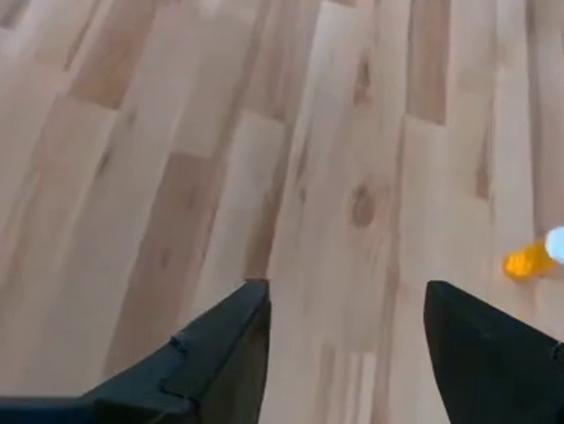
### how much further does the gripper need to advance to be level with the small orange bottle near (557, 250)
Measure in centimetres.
22.1 centimetres

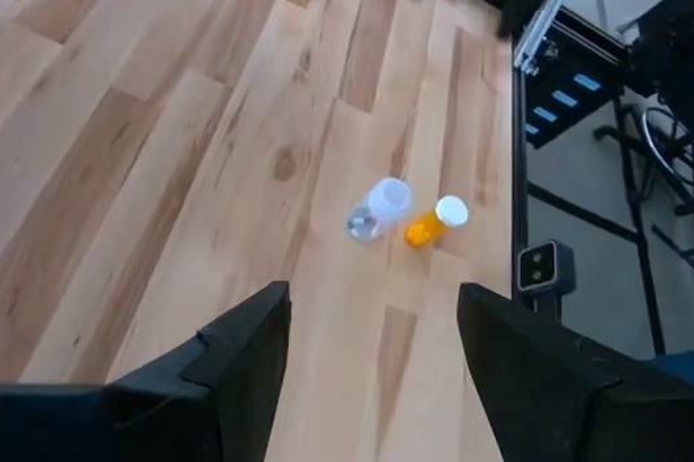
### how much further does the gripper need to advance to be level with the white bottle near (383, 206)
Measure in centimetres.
22.2 centimetres

